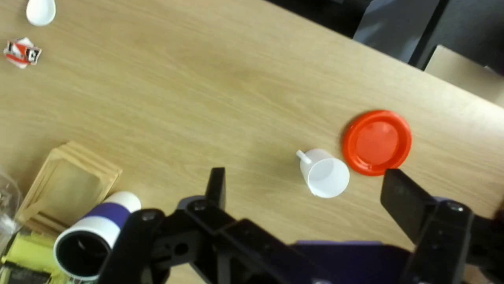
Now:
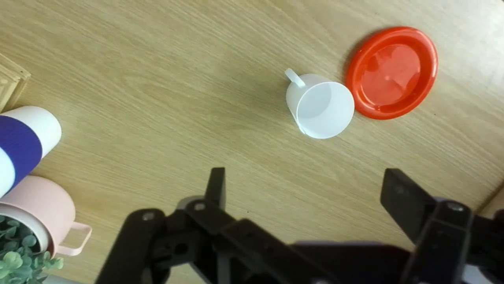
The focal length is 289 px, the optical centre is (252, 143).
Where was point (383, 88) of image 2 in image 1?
[373, 152]
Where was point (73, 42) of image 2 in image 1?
[150, 147]
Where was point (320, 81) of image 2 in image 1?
[322, 157]
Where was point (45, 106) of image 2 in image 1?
[130, 190]
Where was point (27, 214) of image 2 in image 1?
hidden
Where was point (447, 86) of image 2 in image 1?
[424, 145]
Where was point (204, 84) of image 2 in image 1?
[240, 164]
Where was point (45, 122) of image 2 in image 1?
[131, 201]
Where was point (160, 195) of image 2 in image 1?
hidden
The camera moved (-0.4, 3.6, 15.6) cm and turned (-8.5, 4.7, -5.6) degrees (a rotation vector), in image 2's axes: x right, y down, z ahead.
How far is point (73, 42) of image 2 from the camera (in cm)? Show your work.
In image 1: (150, 147)
Lens distortion: small
With the camera's turn undone = (150, 147) rotated by (8.5, -4.7, 5.6) degrees = (123, 92)
Disparity in x = 123 - 73 = 50 px
Pixels from centre = 123 - 252 = -129 px
Depth = (focal length * move right - pixels from centre * move ahead) / disparity = (289 * (-0.4) - (-129) * 15.6) / 50 = (-115.6 - (-2012.4)) / 50 = 1896.8 / 50 = 37.9 cm
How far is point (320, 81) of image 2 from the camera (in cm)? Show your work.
In image 1: (322, 157)
Lens distortion: small
With the camera's turn undone = (322, 157) rotated by (8.5, -4.7, 5.6) degrees = (298, 120)
Disparity in y = 120 - 81 = 39 px
Pixels from centre = 120 - 143 = -23 px
Depth = (focal length * move down - pixels from centre * move ahead) / disparity = (289 * 3.6 - (-23) * 15.6) / 39 = (1040.4 - (-358.8)) / 39 = 1399.2 / 39 = 35.9 cm
